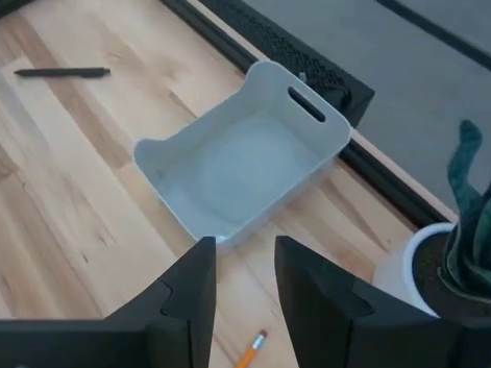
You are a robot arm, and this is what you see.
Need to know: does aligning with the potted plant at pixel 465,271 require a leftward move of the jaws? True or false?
False.
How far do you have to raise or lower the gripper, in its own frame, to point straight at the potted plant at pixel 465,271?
You'd move 8.0 cm down.
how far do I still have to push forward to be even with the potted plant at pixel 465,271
Close to 10.4 cm.
